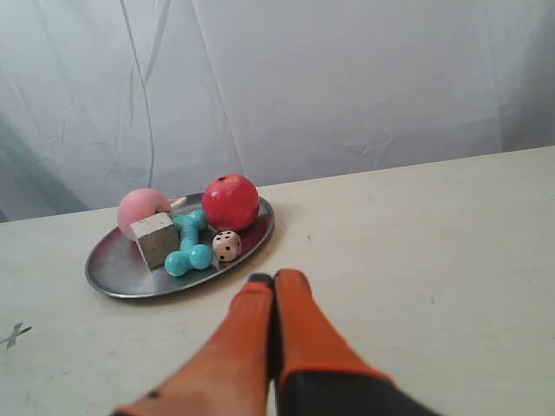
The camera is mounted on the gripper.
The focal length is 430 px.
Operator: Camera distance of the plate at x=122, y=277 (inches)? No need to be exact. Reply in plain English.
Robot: 22 inches.
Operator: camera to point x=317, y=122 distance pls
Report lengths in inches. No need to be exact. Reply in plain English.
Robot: The camera is 30 inches from point x=317, y=122.
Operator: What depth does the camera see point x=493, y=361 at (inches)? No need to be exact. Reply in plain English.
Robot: It's roughly 13 inches from the lens.
